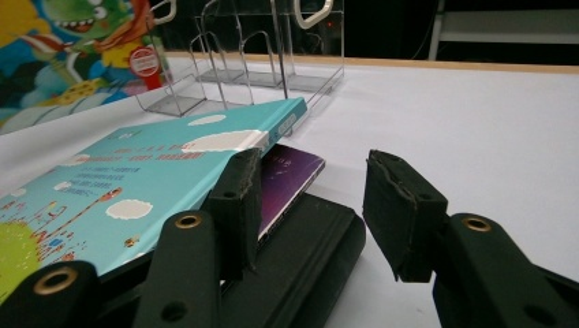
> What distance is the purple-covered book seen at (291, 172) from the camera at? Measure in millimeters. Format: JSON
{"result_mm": 188}
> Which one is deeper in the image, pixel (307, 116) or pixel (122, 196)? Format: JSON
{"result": "pixel (307, 116)"}
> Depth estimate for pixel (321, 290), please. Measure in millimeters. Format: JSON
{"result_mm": 139}
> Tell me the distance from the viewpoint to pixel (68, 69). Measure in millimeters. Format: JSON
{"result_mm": 315}
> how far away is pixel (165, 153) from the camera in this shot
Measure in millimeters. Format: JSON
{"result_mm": 199}
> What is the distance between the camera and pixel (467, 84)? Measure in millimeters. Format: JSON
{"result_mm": 340}
